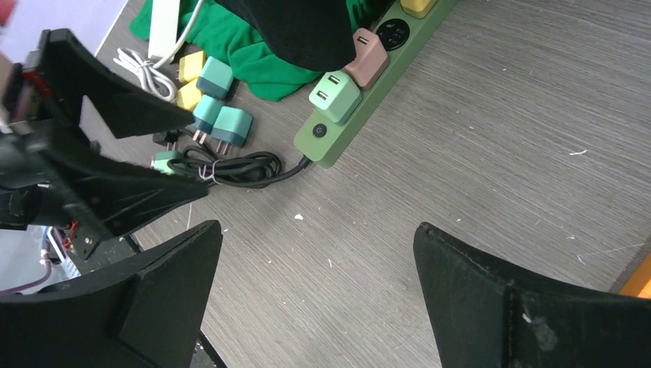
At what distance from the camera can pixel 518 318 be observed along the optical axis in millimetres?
70

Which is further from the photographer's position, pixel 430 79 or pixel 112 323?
pixel 430 79

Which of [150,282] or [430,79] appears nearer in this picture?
[150,282]

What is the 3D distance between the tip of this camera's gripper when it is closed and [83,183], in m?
0.17

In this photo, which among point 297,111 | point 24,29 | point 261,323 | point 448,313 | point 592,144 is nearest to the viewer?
point 448,313

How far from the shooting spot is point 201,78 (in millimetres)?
439

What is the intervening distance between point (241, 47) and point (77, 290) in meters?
0.41

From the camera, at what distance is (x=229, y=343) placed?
1.273 feet

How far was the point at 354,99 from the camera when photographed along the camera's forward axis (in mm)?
329

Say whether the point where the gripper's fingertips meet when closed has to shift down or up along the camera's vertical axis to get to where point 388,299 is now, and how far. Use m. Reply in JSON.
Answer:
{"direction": "down", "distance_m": 0.090}

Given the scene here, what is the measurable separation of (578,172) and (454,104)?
0.400ft

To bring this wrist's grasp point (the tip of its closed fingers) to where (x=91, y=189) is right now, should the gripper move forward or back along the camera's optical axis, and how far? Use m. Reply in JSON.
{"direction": "forward", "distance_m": 0.076}

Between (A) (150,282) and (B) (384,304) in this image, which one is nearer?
(A) (150,282)

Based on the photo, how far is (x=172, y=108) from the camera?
1.033 ft

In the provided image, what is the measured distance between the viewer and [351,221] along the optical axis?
354 mm

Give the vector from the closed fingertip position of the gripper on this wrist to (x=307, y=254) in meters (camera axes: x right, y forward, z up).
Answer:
(-0.013, 0.218, -0.056)

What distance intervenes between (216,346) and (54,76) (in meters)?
0.32

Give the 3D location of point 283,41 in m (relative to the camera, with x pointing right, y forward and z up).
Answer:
(-0.027, 0.235, 0.104)

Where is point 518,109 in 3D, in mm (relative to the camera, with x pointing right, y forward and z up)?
(182, 305, 73)

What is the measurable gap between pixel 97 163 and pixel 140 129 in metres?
0.11

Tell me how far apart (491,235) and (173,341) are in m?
0.27

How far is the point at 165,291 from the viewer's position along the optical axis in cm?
9.8

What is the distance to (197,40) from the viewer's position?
0.47 metres

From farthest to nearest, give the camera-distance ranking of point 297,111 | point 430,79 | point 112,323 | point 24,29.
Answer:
point 24,29 → point 297,111 → point 430,79 → point 112,323

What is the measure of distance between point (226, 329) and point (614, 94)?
1.483ft

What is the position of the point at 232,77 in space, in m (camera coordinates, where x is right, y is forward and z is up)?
(-0.122, 0.455, 0.153)

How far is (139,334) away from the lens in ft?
0.28
